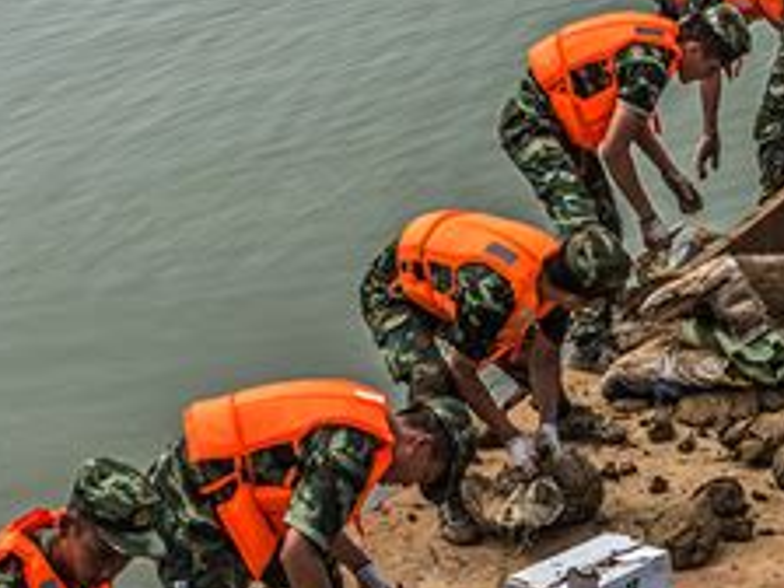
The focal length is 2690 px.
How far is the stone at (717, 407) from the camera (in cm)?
954.7
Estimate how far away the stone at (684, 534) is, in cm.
838.3
